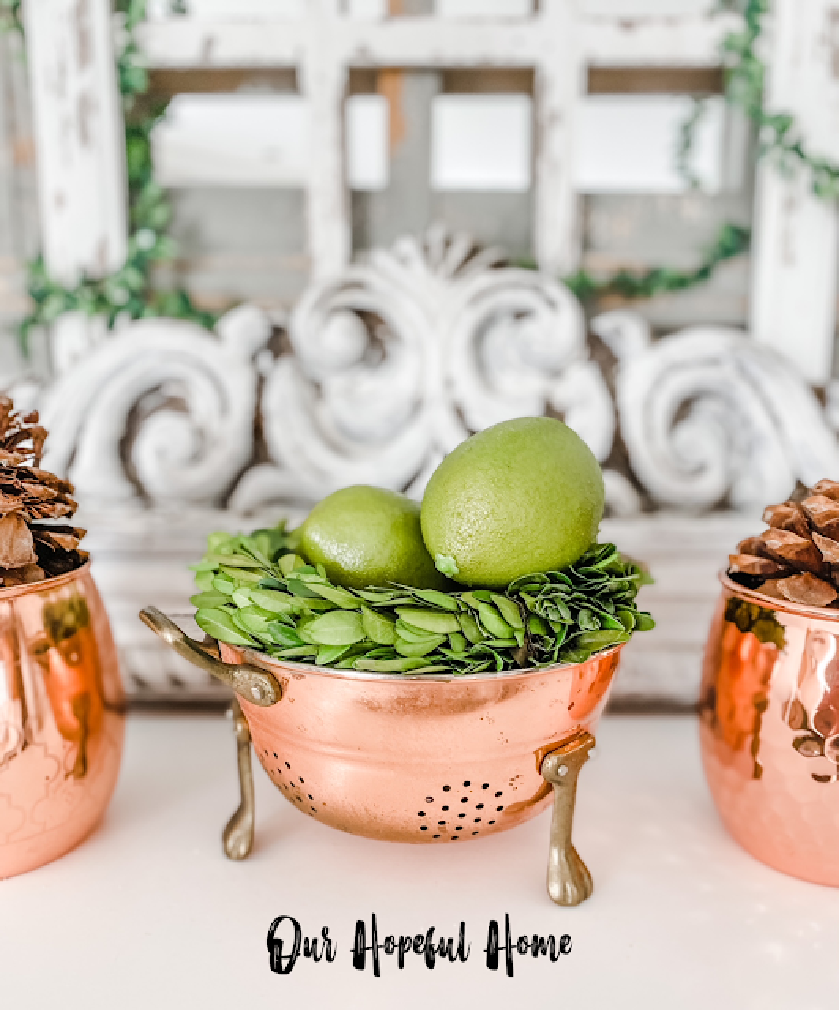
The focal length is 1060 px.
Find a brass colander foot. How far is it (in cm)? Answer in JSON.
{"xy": [562, 821], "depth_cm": 33.6}
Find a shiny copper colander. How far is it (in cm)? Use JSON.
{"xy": [415, 745], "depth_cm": 31.6}
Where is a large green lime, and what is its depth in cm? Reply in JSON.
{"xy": [513, 502], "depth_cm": 32.2}
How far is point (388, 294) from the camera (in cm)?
47.3
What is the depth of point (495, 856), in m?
0.365
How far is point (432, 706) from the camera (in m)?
0.310
